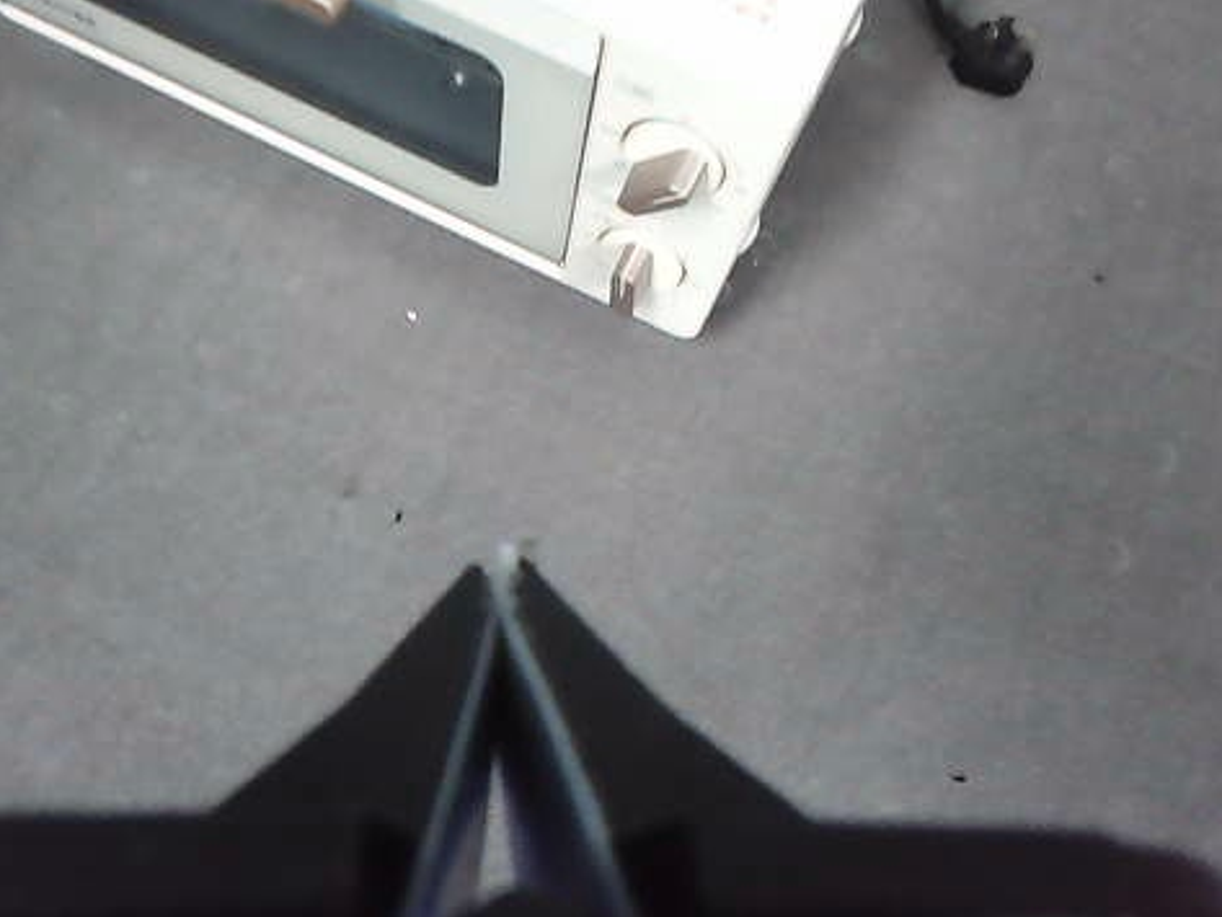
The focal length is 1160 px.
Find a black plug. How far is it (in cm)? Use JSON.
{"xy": [990, 60], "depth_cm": 58.5}
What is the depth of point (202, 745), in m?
0.456
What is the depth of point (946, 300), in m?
0.549
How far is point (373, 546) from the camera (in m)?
0.490
